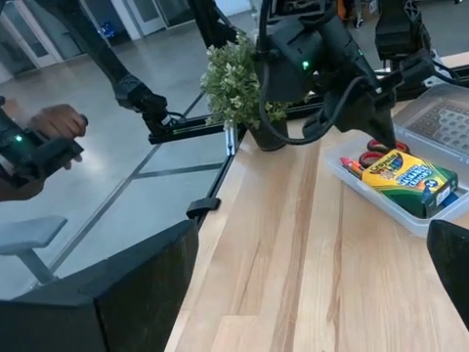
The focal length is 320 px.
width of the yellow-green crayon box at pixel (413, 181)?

I'd put it at 9.8 cm.

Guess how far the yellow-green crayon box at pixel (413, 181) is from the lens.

The camera is 39.8 cm from the yellow-green crayon box at pixel (413, 181).

